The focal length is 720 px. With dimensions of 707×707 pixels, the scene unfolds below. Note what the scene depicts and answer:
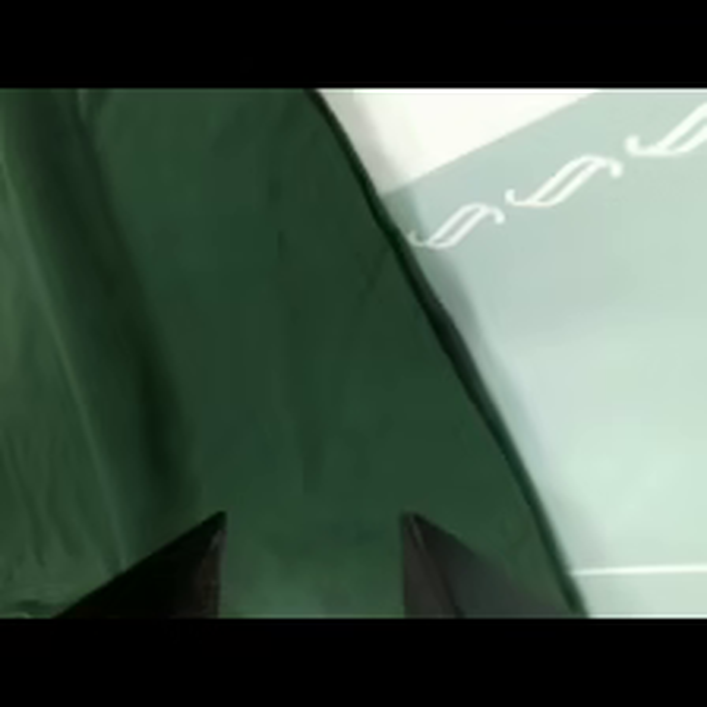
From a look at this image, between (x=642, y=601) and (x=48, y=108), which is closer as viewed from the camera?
(x=642, y=601)

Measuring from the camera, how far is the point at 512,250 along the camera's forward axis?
0.738 feet

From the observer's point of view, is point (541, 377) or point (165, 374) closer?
point (541, 377)

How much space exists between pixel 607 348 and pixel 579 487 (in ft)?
0.154

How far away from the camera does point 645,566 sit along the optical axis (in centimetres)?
22.5

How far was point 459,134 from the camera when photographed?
22.6 cm

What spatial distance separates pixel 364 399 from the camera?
266mm

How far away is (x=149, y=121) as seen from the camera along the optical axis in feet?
0.952

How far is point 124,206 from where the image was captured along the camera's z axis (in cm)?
31.1

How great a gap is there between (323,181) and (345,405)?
8.1cm

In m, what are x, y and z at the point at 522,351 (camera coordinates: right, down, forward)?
(0.069, -0.013, 0.232)

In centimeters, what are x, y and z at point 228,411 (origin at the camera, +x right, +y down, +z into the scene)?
(-3.3, 0.8, 30.5)

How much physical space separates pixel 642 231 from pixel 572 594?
121 millimetres

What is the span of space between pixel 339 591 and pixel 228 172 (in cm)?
17.3

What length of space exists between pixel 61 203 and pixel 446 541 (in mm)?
247

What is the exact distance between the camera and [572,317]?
21.8 cm

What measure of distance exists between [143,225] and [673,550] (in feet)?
0.762

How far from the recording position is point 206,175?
27.8 centimetres

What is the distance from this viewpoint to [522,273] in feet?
0.738

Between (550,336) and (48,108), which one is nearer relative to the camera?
(550,336)

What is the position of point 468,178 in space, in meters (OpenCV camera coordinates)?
(0.051, -0.068, 0.228)
